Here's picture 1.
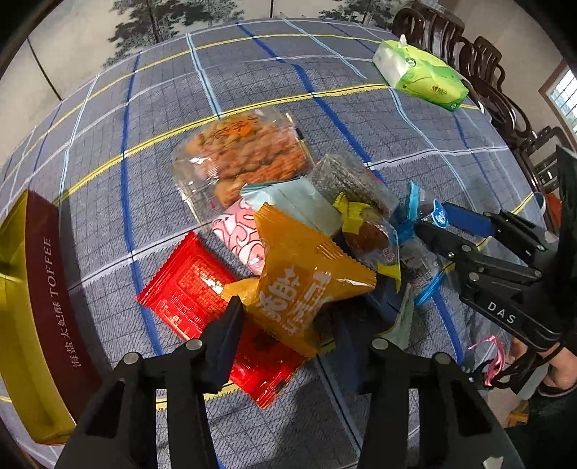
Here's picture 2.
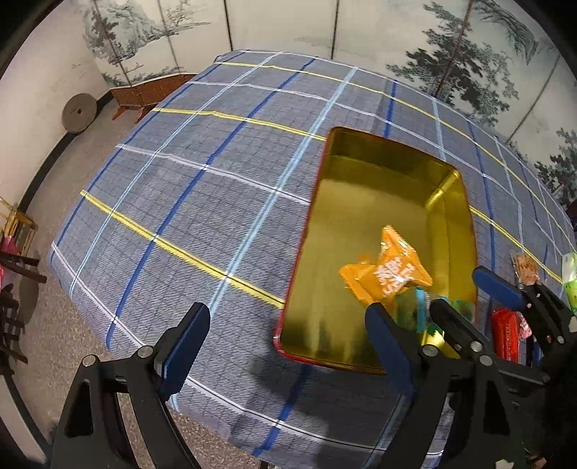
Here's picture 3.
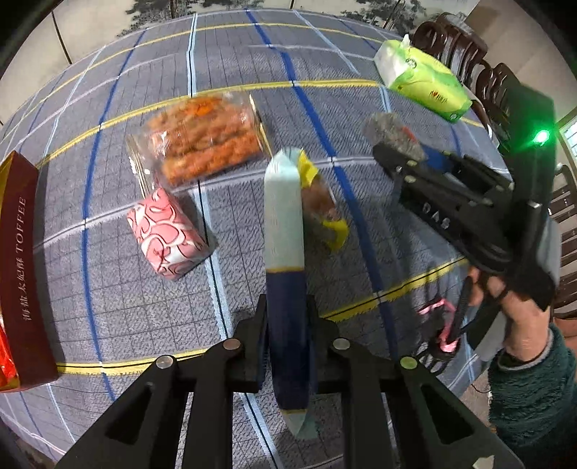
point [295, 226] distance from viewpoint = 89 mm
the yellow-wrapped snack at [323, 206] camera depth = 126 mm
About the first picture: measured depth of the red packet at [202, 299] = 126 mm
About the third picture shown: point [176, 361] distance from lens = 67 mm
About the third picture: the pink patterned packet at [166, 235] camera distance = 111 mm
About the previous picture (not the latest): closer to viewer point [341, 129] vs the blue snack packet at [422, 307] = The blue snack packet at [422, 307]
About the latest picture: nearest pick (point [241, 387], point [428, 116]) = Point [241, 387]
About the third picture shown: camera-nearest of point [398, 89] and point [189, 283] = Point [189, 283]
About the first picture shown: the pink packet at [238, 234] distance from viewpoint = 129 mm
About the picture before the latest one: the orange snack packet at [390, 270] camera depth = 165 mm
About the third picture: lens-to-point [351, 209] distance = 159 mm
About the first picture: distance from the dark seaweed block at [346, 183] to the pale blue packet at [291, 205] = 41 mm
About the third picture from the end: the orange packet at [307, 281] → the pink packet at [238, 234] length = 56 mm
